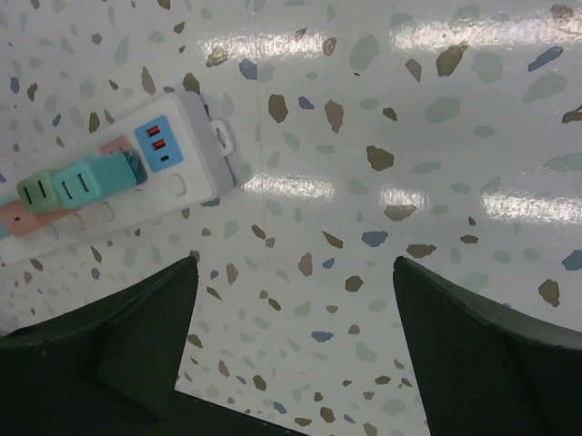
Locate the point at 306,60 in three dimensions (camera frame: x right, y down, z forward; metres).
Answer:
(0.005, -0.105, 0.228)

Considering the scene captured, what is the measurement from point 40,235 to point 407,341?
395 mm

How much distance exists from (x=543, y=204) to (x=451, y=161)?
5.8 cm

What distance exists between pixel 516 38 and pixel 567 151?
2.66 inches

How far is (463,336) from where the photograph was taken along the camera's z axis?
87 millimetres

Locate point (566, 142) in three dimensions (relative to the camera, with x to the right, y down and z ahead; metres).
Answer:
(0.147, -0.045, 0.194)

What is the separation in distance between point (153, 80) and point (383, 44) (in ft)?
0.572

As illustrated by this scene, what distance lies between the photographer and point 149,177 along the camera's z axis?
0.888ft

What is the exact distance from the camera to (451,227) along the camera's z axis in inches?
9.14

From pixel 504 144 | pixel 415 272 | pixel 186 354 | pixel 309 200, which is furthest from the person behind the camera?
pixel 186 354

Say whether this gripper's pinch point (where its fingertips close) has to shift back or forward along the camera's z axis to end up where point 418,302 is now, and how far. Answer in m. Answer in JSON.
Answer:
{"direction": "back", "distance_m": 0.030}

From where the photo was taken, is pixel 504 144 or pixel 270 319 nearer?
pixel 504 144

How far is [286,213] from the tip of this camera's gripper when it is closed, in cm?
12.6

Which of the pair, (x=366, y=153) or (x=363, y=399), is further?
(x=363, y=399)

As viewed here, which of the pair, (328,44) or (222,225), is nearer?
(328,44)

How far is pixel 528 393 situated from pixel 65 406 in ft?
0.279

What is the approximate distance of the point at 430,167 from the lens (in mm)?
224

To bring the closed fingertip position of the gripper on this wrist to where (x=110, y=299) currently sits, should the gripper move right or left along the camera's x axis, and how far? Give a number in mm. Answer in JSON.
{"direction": "left", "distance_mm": 51}

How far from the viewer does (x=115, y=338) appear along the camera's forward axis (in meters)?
0.084

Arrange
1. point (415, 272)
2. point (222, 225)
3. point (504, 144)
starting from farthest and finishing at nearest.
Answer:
point (222, 225)
point (504, 144)
point (415, 272)

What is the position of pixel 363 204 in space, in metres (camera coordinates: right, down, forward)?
(0.045, -0.013, 0.248)

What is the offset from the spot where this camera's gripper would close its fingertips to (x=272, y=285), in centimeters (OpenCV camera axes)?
(-2.0, 3.4, 15.2)

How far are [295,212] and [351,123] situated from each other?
0.252ft

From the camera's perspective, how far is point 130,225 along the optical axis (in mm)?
314

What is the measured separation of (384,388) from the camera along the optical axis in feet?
0.975

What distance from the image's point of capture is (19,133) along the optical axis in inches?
13.78

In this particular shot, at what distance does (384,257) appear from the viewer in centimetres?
25.7
